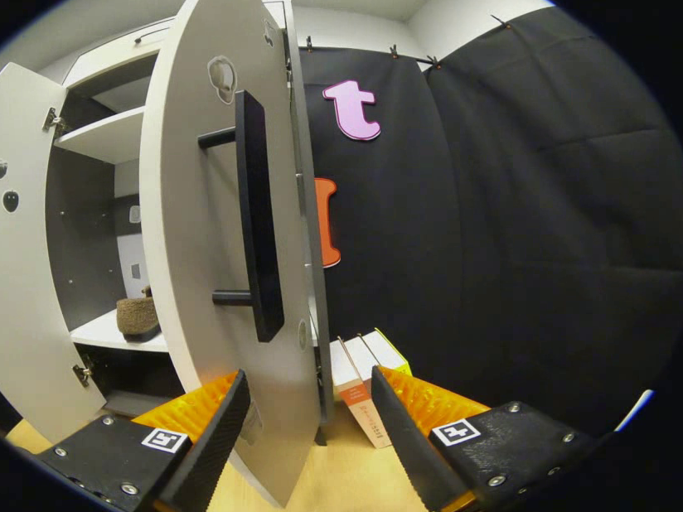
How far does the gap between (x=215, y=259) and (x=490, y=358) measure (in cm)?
111.7

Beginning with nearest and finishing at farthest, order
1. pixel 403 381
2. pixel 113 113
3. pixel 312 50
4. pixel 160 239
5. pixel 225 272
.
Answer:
pixel 160 239, pixel 403 381, pixel 225 272, pixel 113 113, pixel 312 50

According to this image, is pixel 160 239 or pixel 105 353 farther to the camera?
pixel 105 353

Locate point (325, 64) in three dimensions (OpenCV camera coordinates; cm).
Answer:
(-2.7, -89.4, 81.8)

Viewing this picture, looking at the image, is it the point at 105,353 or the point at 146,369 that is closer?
the point at 105,353

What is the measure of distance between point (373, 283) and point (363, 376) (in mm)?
539

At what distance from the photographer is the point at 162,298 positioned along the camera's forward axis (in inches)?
4.36

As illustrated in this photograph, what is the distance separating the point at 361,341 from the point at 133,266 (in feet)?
2.138

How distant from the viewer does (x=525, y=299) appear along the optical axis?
0.781 m

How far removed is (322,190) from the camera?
83.9 cm

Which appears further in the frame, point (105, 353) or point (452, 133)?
point (452, 133)

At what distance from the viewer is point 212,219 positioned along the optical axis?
0.499ft

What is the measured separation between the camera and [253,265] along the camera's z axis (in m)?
0.144

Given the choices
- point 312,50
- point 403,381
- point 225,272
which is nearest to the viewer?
point 403,381

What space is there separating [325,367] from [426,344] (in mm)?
728

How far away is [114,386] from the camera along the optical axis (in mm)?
401

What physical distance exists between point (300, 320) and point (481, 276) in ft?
2.847

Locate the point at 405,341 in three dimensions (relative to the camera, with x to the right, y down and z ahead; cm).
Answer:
(25.7, 37.4, 95.9)

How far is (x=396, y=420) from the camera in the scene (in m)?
0.099

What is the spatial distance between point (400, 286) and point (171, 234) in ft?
2.910

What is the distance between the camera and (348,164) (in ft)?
2.829

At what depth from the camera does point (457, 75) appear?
85.8cm

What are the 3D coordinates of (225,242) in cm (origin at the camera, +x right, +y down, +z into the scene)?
(-7.8, -1.0, 16.6)
